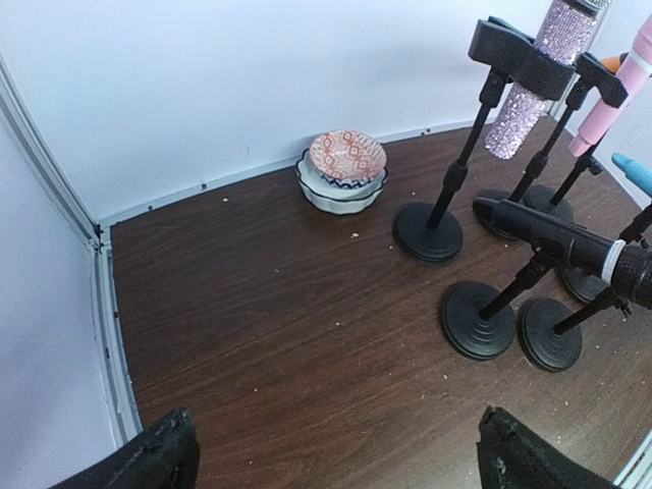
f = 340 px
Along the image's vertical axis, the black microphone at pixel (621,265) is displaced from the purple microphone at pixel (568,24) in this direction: down.
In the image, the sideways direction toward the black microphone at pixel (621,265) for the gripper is right.
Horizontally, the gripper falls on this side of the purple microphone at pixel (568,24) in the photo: left
